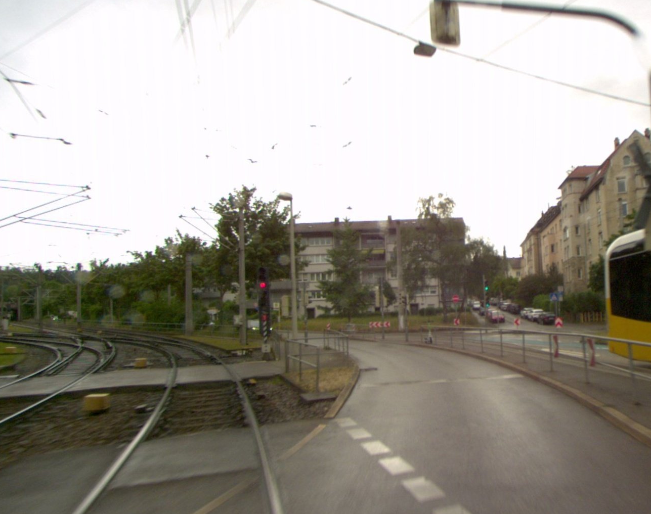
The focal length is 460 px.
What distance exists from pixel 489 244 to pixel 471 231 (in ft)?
12.7

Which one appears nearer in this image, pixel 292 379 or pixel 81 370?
pixel 292 379

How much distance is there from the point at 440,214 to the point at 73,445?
47.1 metres

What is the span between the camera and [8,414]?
11.5m

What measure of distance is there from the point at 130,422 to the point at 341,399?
3825 mm

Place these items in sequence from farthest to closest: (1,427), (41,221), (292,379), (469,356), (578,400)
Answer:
(41,221) > (469,356) > (292,379) > (1,427) > (578,400)

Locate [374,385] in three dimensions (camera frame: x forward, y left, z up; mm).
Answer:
(10941, -1241, -3085)

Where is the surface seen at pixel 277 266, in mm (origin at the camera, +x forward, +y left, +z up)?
(31660, 2573, -680)

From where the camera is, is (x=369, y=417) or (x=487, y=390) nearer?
(x=369, y=417)

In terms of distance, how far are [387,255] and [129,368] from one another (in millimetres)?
57659

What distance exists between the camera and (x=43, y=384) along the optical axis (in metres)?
14.7

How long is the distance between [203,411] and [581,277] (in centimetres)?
6242

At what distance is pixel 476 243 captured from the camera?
50024 millimetres

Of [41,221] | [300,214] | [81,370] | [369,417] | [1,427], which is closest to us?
[369,417]

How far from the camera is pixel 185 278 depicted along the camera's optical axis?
4935 centimetres

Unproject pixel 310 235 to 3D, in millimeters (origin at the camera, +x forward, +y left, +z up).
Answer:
(76450, 1291, 3129)

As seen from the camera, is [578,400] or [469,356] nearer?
[578,400]

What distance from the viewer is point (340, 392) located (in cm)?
977

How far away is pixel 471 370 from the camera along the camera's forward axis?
1178 cm

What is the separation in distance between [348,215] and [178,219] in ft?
107

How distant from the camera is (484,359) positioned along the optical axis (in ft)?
45.7

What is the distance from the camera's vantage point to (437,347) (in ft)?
65.8

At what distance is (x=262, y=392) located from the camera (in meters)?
11.5
